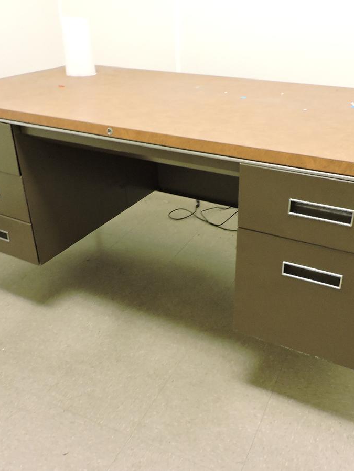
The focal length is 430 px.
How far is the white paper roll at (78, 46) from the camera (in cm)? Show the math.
Opposite edges: (75, 16), (81, 77)
Physical size ≈ 24.6 cm
Size in pixels = √((81 − 75)² + (77 − 16)²) = 61 px
Distance = focal length × physical size / size in pixels = 430 × 24.6 / 61 = 173.4 cm
